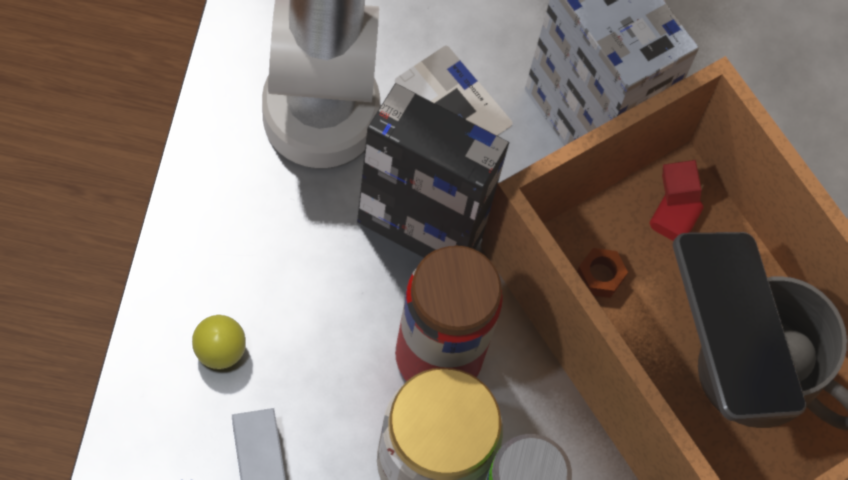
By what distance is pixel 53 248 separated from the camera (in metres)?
2.361

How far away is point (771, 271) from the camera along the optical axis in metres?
1.428

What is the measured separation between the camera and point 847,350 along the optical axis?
1.399 metres

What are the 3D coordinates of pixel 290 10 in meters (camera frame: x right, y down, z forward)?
(-0.093, -0.160, 1.295)

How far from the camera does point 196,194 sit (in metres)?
1.419

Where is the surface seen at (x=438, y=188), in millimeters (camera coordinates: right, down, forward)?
(10, -36, 1289)

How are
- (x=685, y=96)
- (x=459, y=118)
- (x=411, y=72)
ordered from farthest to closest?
(x=411, y=72), (x=685, y=96), (x=459, y=118)

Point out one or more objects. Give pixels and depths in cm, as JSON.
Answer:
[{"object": "charger", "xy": [675, 218], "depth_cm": 141.7}, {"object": "ball", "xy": [218, 341], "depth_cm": 133.7}]

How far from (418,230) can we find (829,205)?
29.7 centimetres

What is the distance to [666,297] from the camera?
1414 mm

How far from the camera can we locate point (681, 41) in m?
1.310

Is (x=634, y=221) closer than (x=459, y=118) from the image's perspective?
No

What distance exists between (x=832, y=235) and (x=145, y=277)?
19.86 inches

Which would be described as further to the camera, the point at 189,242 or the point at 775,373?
the point at 189,242

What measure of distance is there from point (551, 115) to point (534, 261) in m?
0.170

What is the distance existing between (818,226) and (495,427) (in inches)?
11.23

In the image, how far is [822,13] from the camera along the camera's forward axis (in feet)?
4.984

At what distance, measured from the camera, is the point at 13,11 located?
248.0 centimetres
